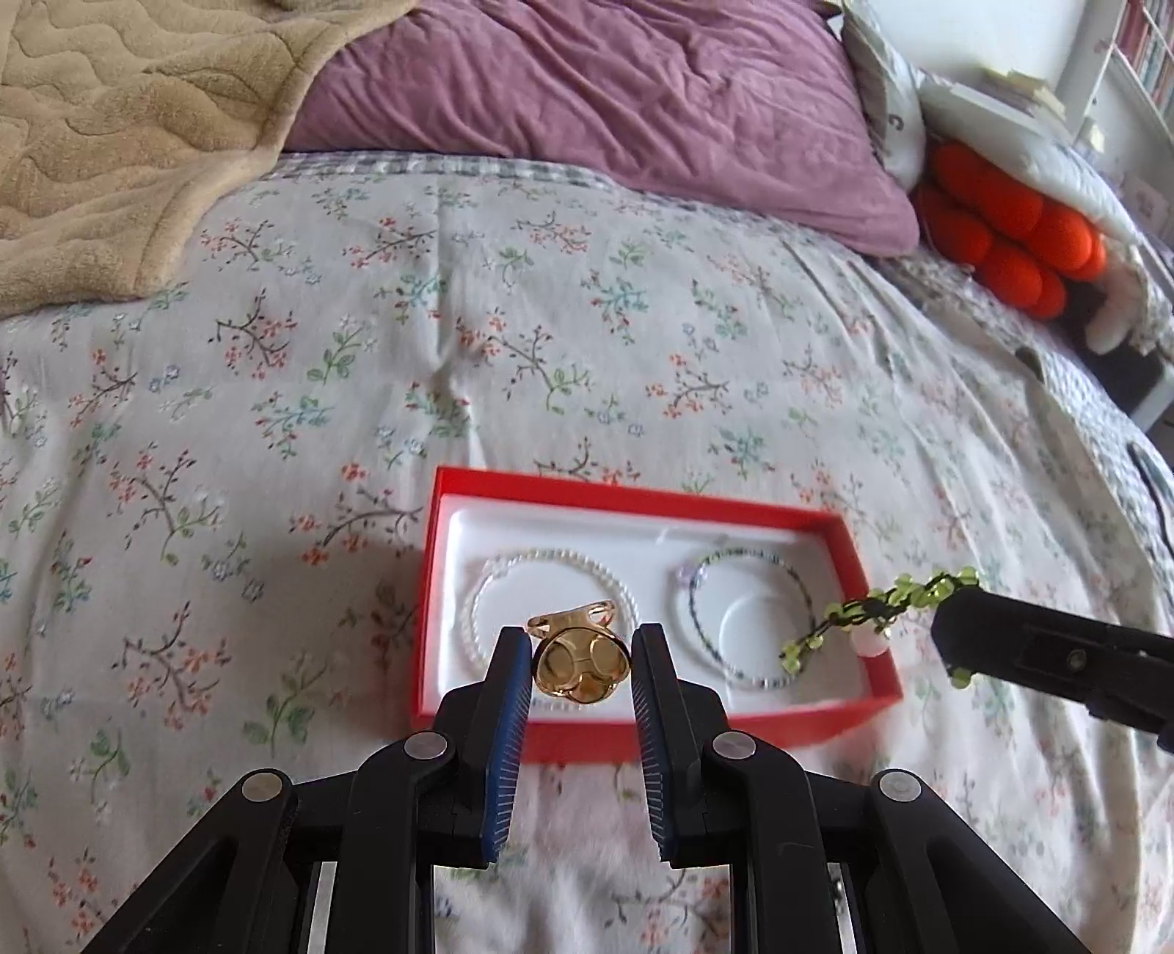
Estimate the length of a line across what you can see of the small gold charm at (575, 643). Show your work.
Actual size ~ 2.4 cm
Endpoints: (567, 610), (590, 703)
Size in the image = sqrt((590 - 567)**2 + (703 - 610)**2) = 96 px
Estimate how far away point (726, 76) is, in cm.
49.1
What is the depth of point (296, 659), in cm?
17.7
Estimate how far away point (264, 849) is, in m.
0.050
